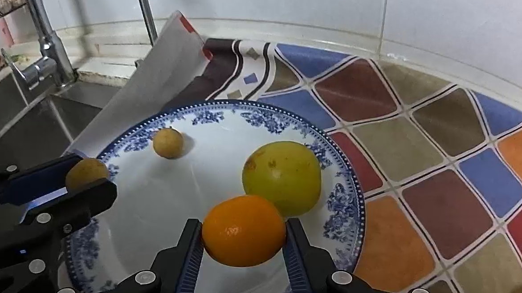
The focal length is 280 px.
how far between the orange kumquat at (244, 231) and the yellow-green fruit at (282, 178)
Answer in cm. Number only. 5.6
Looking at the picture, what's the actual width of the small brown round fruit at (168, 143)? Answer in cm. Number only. 2.7
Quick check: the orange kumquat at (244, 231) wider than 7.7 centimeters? Nope.
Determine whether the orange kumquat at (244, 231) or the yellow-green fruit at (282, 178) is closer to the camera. orange kumquat
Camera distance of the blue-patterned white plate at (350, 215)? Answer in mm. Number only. 165
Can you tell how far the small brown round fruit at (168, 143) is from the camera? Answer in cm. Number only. 21.8
